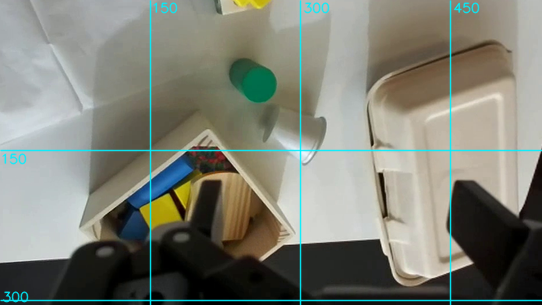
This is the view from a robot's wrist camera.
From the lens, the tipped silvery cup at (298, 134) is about 0.378 m away.
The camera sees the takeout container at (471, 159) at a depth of 0.397 m.
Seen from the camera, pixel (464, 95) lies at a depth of 0.370 m.
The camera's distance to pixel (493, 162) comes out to 0.405 m.
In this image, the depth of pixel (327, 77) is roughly 0.413 m.
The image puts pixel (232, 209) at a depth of 0.404 m.
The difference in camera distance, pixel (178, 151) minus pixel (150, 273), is 0.224 m.
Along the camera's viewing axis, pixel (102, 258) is 0.102 m out.
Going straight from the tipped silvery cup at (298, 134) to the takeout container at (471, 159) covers 0.163 m.
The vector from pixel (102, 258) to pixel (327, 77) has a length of 0.340 m.
